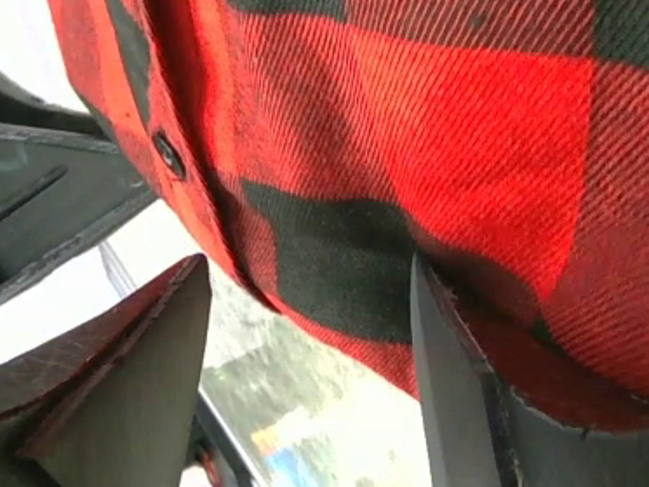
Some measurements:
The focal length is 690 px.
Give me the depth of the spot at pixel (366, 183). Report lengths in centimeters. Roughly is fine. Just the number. 13
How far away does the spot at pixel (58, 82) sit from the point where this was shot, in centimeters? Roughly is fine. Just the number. 65
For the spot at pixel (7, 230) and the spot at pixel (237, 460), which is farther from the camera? spot at pixel (237, 460)
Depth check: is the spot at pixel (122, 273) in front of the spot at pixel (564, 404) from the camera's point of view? no
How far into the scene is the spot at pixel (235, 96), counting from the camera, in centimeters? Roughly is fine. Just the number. 14
